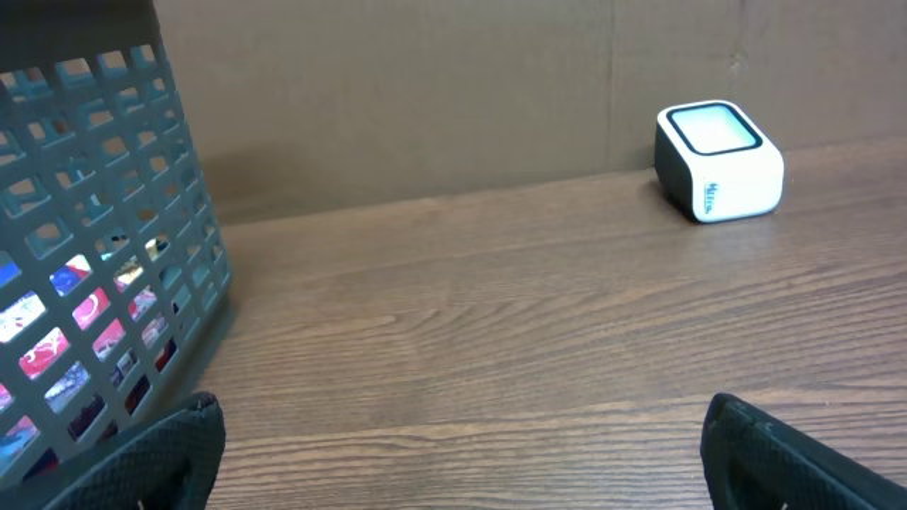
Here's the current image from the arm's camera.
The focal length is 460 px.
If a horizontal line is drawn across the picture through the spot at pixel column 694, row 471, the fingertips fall above it.
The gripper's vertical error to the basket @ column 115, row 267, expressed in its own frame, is 55mm down.
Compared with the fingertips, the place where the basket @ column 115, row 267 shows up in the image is higher.
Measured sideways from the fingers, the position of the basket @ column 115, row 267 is 205mm to the left.
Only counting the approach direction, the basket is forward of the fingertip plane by 173mm.
